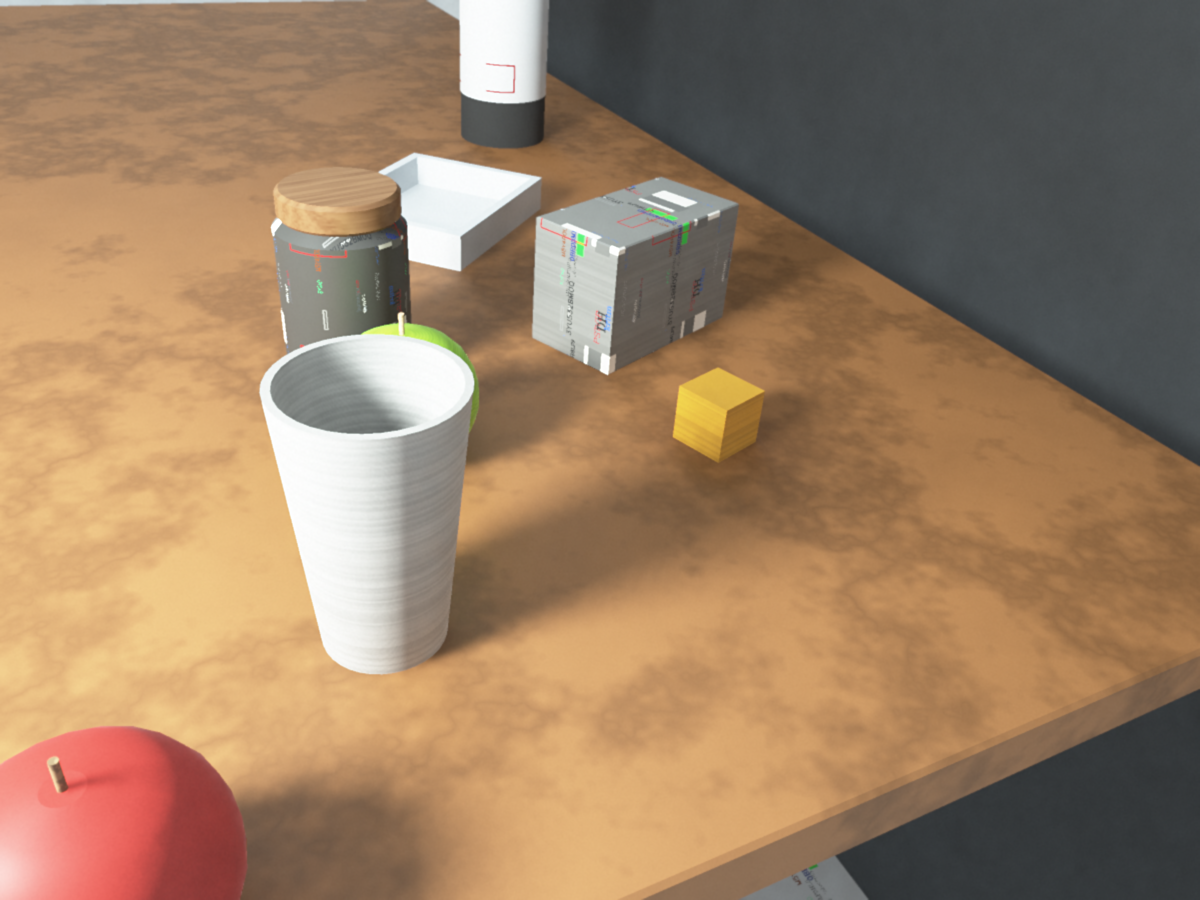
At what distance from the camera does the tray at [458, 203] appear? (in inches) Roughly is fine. 30 inches
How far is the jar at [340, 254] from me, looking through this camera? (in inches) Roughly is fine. 19 inches
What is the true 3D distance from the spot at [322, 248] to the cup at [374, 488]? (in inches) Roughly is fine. 8 inches
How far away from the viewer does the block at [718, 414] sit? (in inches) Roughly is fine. 19 inches
